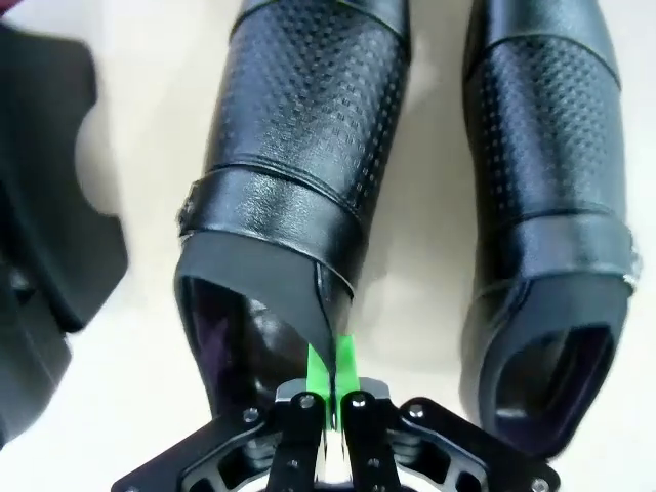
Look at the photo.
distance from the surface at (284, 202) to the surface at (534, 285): 3 in
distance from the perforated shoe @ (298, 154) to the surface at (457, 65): 4 in
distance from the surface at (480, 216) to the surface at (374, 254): 3 in
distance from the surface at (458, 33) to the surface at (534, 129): 3 in
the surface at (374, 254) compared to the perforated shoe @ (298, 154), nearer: the perforated shoe @ (298, 154)
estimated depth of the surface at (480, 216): 6 in
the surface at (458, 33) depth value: 6 in
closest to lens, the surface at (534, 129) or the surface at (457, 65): the surface at (534, 129)
